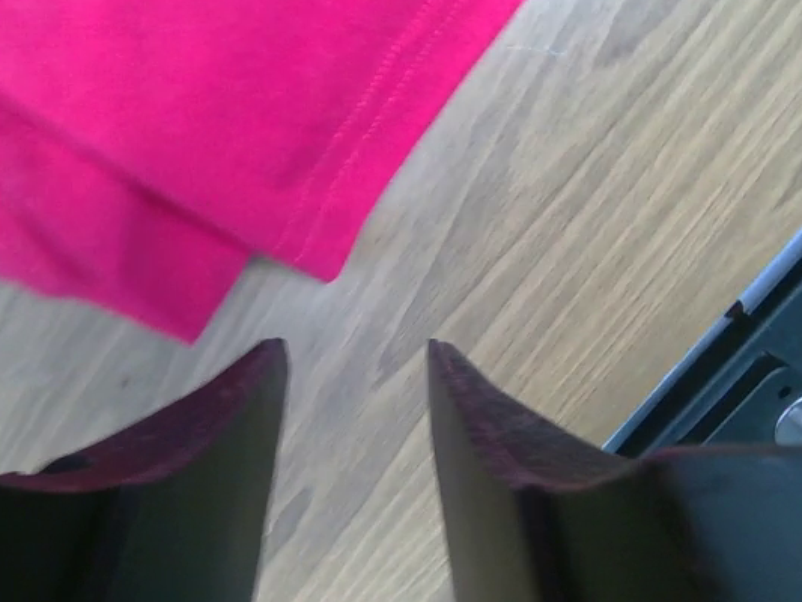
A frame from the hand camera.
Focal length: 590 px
Q1. side-to-side offset of the cloth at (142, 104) from fingertips
Measure in millimeters.
A1. Left 53 mm

Q2. Camera distance of the cloth? Measure in millimeters.
A2. 145 mm

